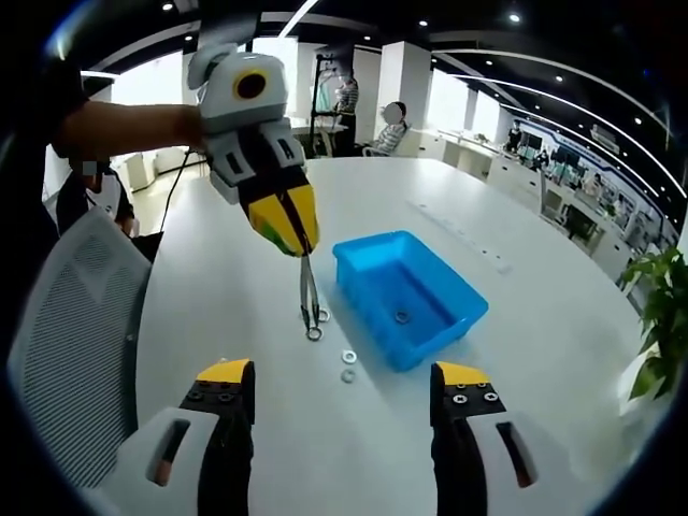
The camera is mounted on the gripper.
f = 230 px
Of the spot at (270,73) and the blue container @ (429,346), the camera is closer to the spot at (270,73).
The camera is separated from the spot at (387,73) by 308.6 centimetres.
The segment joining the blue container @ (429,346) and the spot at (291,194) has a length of 16.6 centimetres.
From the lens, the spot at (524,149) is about 311.7 centimetres away.
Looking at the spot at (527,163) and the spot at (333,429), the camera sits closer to the spot at (333,429).
